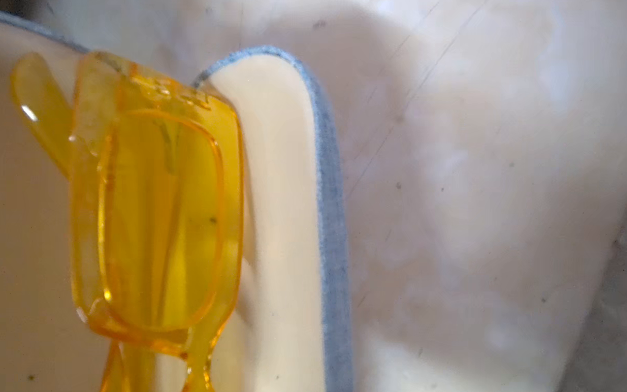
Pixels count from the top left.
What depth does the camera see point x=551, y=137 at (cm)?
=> 10.9 cm
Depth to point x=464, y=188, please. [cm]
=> 11.5 cm
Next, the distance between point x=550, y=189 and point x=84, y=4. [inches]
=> 7.2 in
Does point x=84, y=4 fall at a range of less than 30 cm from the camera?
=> yep
